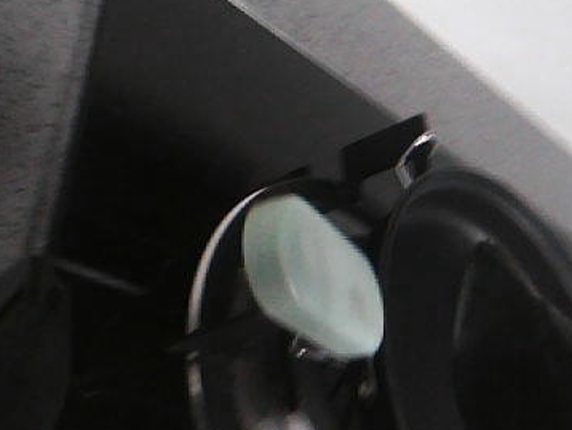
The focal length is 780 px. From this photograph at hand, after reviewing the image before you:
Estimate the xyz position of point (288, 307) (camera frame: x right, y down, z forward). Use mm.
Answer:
(1, 22, 192)

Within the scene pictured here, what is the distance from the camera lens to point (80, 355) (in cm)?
27.3

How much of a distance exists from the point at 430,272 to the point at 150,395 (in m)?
0.115

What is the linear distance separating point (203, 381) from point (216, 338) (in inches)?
1.12

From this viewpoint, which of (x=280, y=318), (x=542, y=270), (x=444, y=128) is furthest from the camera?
(x=444, y=128)

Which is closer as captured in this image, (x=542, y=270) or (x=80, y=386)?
(x=80, y=386)

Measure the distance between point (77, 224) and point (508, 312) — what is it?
21.4cm

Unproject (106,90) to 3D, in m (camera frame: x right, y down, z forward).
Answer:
(-0.074, -0.051, 0.320)

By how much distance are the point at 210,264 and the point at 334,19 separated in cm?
22.4

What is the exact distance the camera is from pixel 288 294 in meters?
0.191

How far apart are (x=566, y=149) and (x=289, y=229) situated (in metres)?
0.513

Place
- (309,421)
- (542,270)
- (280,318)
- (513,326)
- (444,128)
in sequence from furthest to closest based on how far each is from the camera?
(444,128), (542,270), (309,421), (280,318), (513,326)

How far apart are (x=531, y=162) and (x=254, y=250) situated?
445 millimetres

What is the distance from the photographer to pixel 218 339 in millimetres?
273

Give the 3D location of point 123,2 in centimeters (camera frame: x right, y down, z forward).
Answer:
(-7.2, -9.5, 34.3)

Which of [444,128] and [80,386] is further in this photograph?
[444,128]

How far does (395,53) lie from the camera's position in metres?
0.499

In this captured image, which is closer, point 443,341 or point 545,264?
point 443,341

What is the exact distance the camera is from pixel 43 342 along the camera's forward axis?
0.101 meters

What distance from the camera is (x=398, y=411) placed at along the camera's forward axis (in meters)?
0.236

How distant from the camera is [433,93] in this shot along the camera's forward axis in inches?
20.38

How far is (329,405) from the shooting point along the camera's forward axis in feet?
0.964

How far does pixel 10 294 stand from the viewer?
0.315ft
